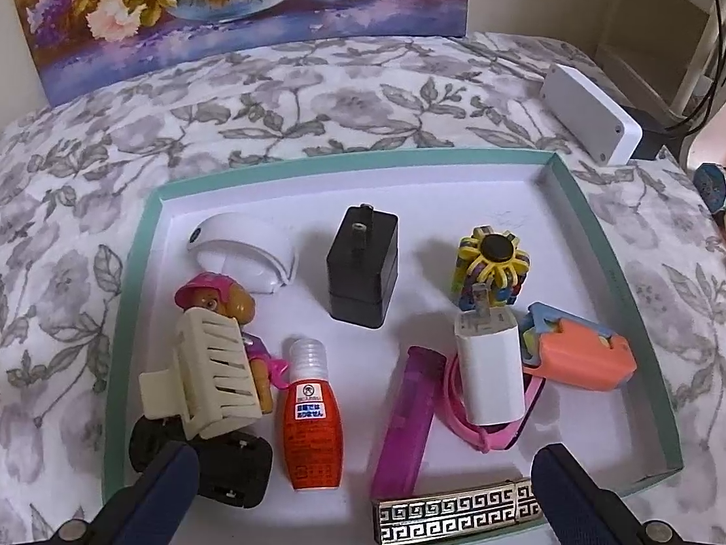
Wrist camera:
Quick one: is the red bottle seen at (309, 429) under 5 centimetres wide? Yes
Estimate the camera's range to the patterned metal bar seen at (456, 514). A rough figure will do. 16 centimetres
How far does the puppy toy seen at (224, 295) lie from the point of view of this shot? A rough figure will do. 20 centimetres
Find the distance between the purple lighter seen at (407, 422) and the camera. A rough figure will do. 19 centimetres
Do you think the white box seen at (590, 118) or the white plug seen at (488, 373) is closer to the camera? The white plug
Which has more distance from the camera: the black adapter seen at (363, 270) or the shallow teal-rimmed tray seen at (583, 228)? The shallow teal-rimmed tray
